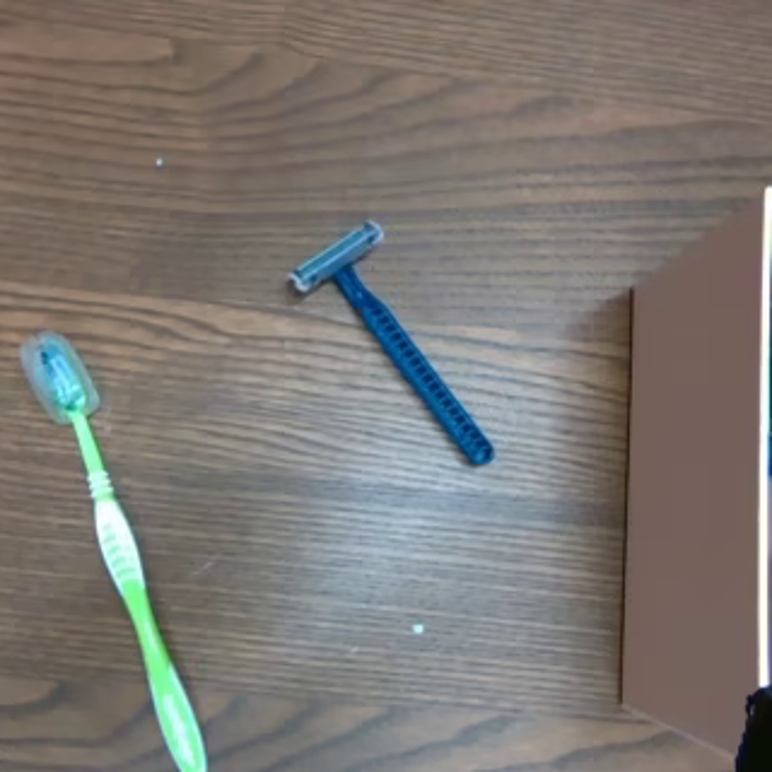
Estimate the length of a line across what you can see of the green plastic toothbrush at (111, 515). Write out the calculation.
Physical size ≈ 18.2 cm
Edge pixels: (42, 331), (206, 767)
Size in the image = √((206 - 42)² + (767 - 331)²) = 466 px
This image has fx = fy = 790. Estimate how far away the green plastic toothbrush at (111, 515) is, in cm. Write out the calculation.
Depth = focal length · physical size / size in the image = 790 · 18.2 / 466 = 30.9 cm
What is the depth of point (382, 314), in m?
0.334
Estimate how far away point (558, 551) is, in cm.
33.6
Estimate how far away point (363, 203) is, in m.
0.351
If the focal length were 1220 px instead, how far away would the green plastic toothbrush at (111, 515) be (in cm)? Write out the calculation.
Depth = focal length · physical size / size in the image = 1220 · 18.2 / 466 = 47.6 cm
